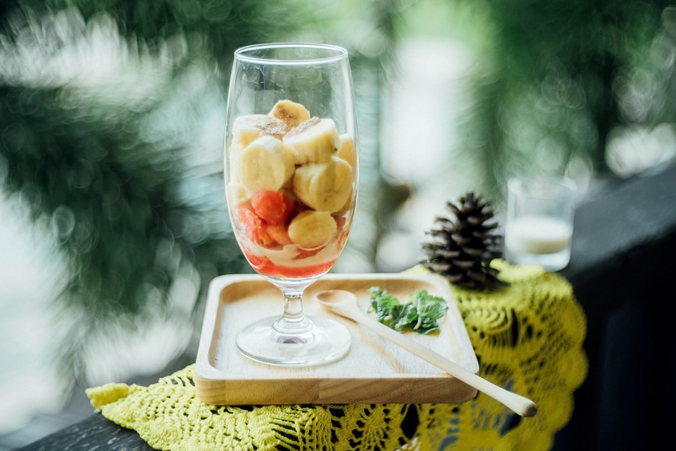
Depth reading at the pine cone in cm?
=> The pine cone sits about 75.0 centimeters away.
The square wooden tray — how long is it in cm?
=> Maybe 15.9 centimeters.
gripper aperture needed for the pine cone in cm?
=> Best guess: 5.4 centimeters.
Planning a pinch grasp on the clear glass goblet: how wide is it in cm?
=> Around 7.4 centimeters across.
Is the clear glass goblet nearer the camera than the green herb sprig, or is it the reverse?
=> The clear glass goblet, it seems.
What is the depth value of the wooden spoon in cm?
=> Depth: 60.5 centimeters.
dist the clear glass goblet at (292,186) to the green herb sprig at (409,311) in cm?
=> Approximately 14.5 centimeters.
